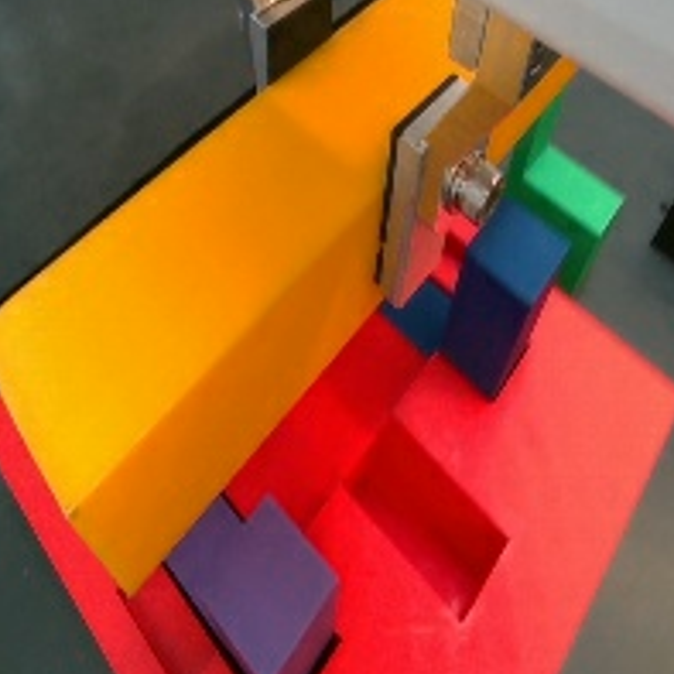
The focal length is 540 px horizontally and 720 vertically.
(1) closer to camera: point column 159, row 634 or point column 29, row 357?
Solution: Point column 29, row 357.
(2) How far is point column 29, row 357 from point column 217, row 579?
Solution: 8.6 centimeters.
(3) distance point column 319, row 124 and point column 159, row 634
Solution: 16.7 centimeters.
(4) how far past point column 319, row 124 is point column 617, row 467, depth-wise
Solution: 11.2 centimeters.
